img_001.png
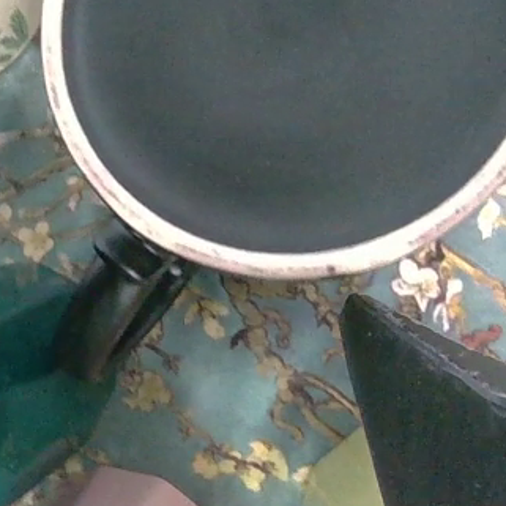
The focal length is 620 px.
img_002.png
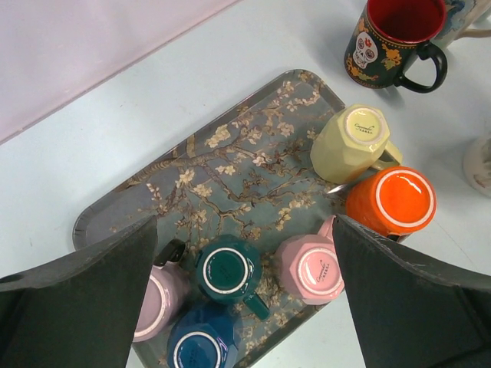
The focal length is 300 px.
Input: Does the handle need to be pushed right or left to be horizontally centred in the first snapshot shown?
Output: right
